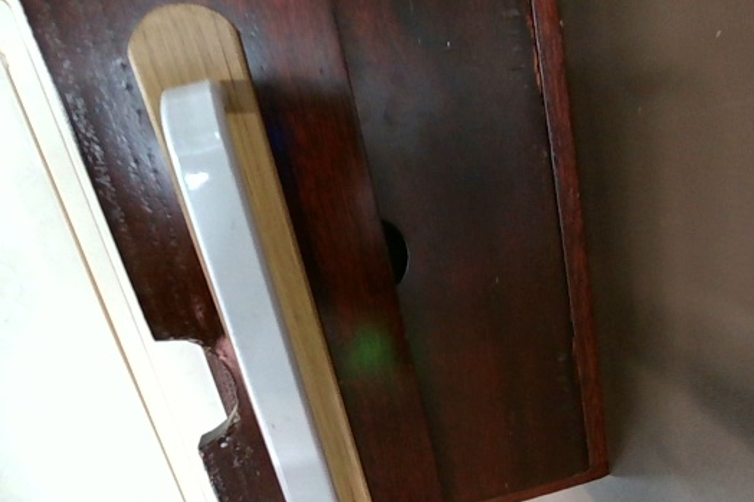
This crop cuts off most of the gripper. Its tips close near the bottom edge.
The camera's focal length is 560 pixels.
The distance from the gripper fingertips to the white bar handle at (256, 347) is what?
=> 1.9in
